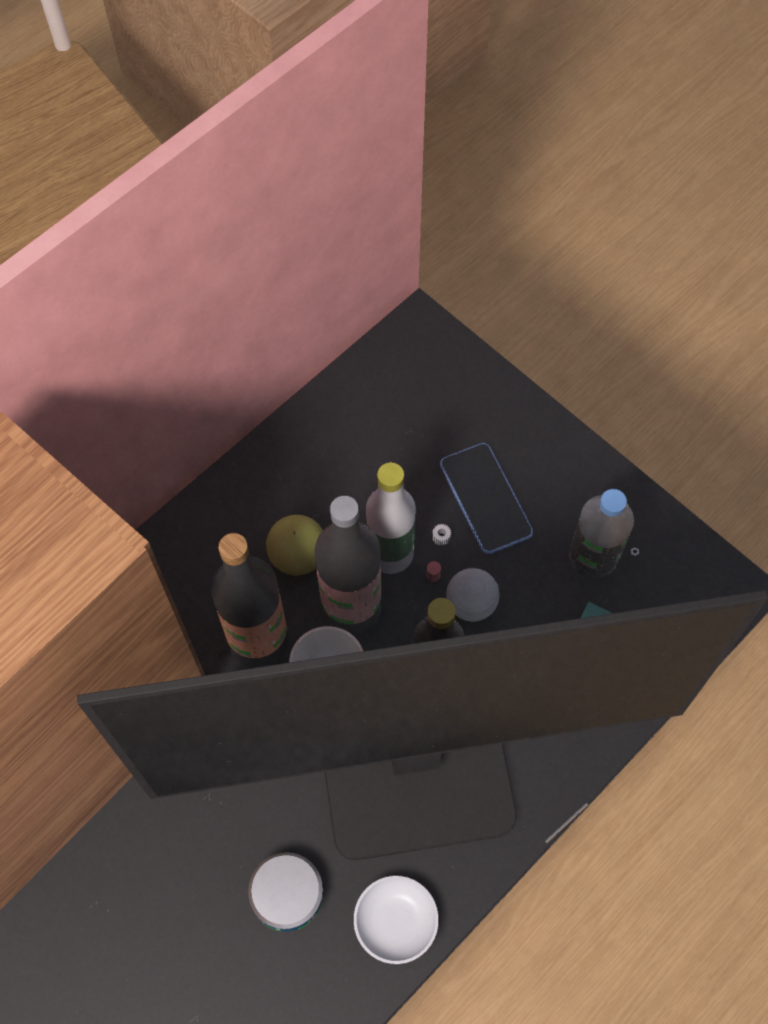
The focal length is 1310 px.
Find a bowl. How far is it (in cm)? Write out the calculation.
Location: (396, 919)
Endpoints: (396, 876), (396, 963)
Apparent span = 963 − 876 = 87 px
Real span ≈ 9.5 cm
Depth = focal length × real span / apparent span = 1310 × 9.5 / 87 = 143.0 cm
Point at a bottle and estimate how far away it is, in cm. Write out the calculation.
Location: (392, 519)
Endpoints: (366, 518), (414, 518)
Apparent span = 414 − 366 = 48 px
Real span ≈ 5.8 cm
Depth = focal length × real span / apparent span = 1310 × 5.8 / 48 = 158.3 cm
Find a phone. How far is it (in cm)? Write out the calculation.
Location: (486, 498)
Endpoints: (462, 509), (510, 486)
Apparent span = √((510 − 462)² + (509 − 486)²) = 53 px
Real span ≈ 7.2 cm
Depth = focal length × real span / apparent span = 1310 × 7.2 / 53 = 178.0 cm
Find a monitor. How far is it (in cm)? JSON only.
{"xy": [419, 717], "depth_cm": 132.4}
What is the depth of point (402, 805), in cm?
156.5
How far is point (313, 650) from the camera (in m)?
1.639
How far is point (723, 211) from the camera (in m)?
2.716
